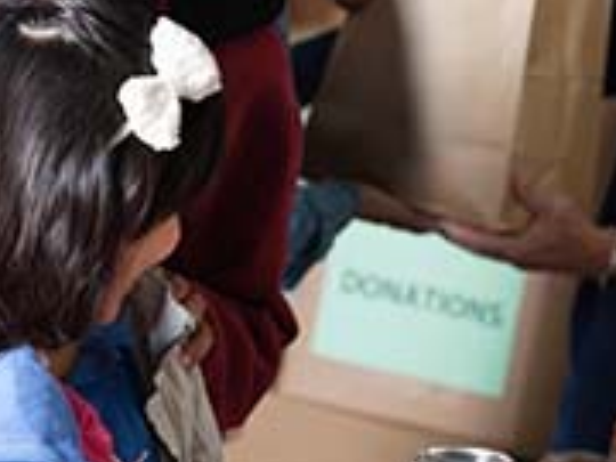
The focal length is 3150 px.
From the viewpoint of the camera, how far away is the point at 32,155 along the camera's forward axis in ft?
6.73

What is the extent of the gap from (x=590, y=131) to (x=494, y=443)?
561 mm

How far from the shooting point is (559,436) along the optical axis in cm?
376

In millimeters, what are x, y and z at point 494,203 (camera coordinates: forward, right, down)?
(3182, 188, -28)

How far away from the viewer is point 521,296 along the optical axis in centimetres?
370

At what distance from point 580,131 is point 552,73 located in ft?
0.34

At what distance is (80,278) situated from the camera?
2.07 metres

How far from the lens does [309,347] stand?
3756 mm

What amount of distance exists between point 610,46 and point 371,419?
0.53 m

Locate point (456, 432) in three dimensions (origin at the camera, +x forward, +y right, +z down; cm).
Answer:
(372, 18, 24)

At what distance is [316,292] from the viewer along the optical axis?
3753 mm

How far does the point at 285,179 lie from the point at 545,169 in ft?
1.71

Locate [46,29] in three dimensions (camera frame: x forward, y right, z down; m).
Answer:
(2.09, -0.17, -0.13)

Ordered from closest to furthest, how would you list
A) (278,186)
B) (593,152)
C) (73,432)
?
(73,432)
(278,186)
(593,152)

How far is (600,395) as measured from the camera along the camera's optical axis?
3.69 m

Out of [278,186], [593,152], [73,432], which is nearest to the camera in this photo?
[73,432]

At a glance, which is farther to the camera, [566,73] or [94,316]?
[566,73]

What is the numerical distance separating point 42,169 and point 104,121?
2.0 inches

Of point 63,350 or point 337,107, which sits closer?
point 63,350

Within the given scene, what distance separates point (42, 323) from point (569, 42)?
1.24 meters

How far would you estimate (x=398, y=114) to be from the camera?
10.4ft

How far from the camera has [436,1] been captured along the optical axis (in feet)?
10.4

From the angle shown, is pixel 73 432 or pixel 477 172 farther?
pixel 477 172
